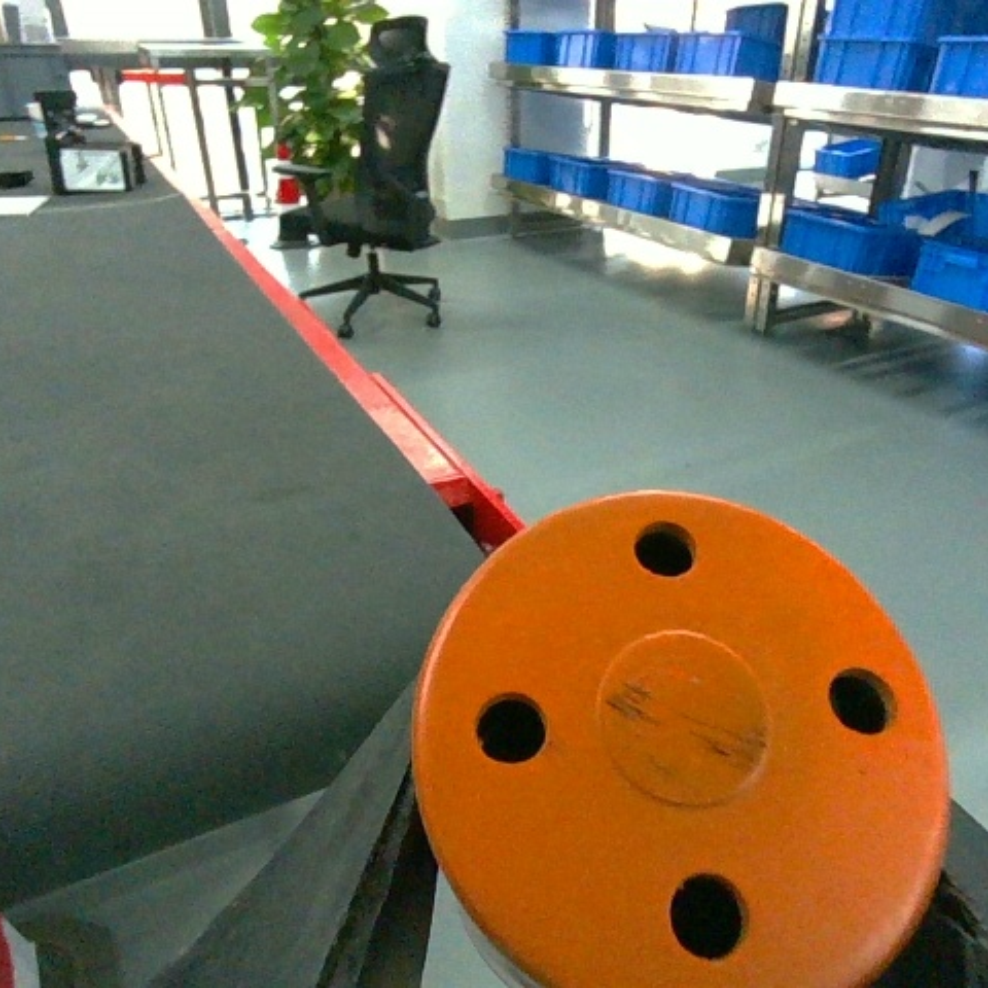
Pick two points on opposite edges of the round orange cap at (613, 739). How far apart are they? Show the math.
True size ≈ 4.4 cm
Endpoints: (414, 739), (941, 739)
Size in pixels = 941 - 414 = 527 px
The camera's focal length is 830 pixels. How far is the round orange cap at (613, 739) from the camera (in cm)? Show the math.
Distance = focal length · true size / size in pixels = 830 · 4.4 / 527 = 6.9 cm
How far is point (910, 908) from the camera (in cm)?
6.2
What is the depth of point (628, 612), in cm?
7.0
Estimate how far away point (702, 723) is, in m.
0.066
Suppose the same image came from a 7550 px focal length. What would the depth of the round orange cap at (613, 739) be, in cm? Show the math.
Distance = focal length · true size / size in pixels = 7550 · 4.4 / 527 = 63.0 cm
